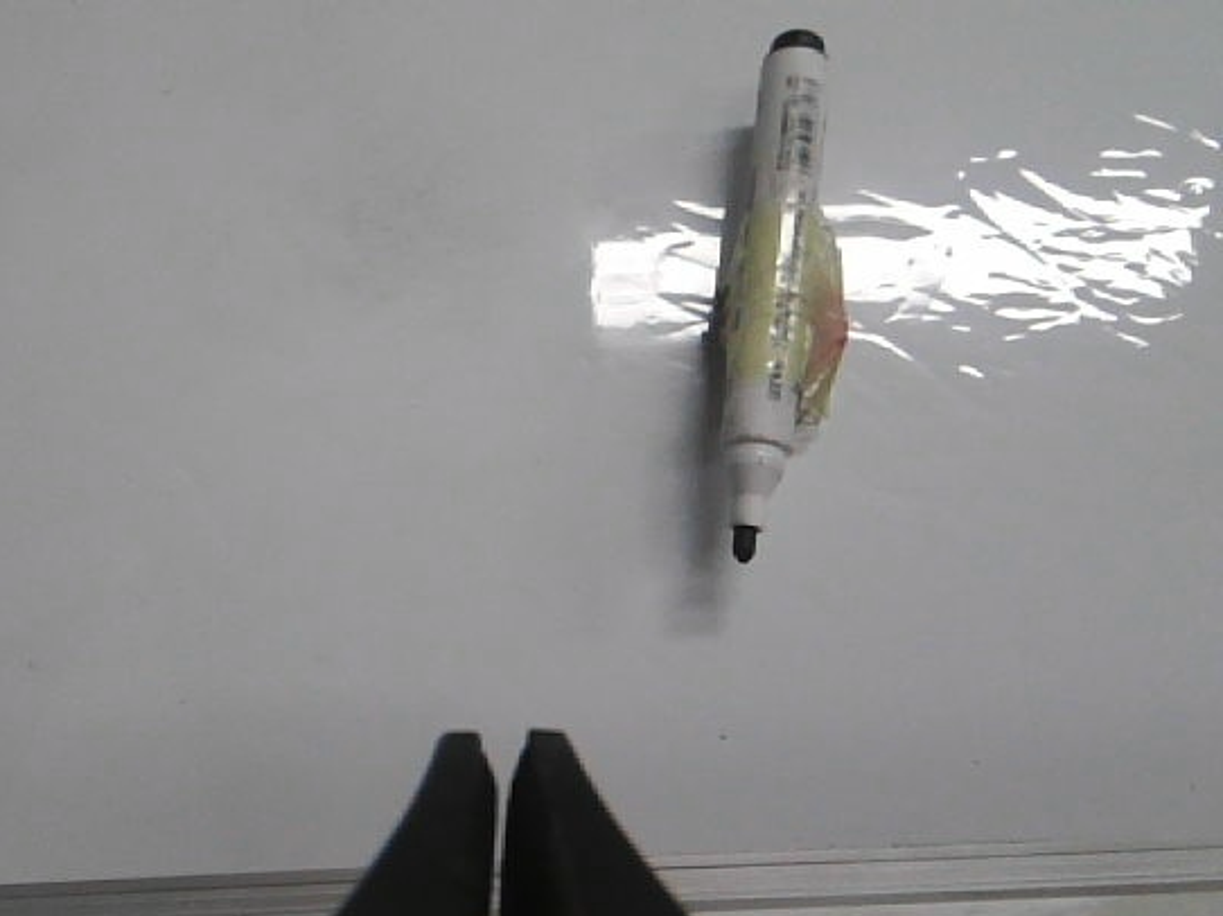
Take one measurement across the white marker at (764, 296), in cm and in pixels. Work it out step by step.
Physical size: about 2.8 cm
Endpoints: (716, 301), (841, 290)
Apparent size = sqrt((841 - 716)^2 + (301 - 290)^2) = 125 px
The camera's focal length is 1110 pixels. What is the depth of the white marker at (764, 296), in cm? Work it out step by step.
Distance = focal length * physical size / apparent size = 1110 * 2.8 / 125 = 24.9 cm
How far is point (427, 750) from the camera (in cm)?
24.1
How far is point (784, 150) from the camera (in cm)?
25.4
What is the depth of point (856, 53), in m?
0.30
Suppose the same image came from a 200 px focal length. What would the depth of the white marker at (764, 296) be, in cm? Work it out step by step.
Distance = focal length * physical size / apparent size = 200 * 2.8 / 125 = 4.5 cm
